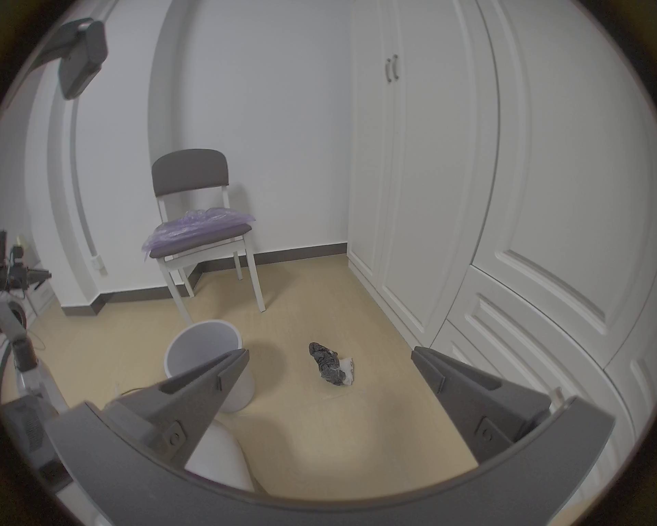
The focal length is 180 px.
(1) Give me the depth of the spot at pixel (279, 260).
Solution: 129.6 centimetres.
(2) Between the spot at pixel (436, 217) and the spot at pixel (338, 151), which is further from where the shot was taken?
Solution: The spot at pixel (338, 151).
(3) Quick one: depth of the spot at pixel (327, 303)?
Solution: 91.9 centimetres.
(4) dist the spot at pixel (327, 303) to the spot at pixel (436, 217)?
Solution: 65.5 centimetres.
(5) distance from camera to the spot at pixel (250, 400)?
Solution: 46.3 centimetres.
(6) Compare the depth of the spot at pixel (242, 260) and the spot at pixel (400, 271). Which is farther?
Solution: The spot at pixel (242, 260).
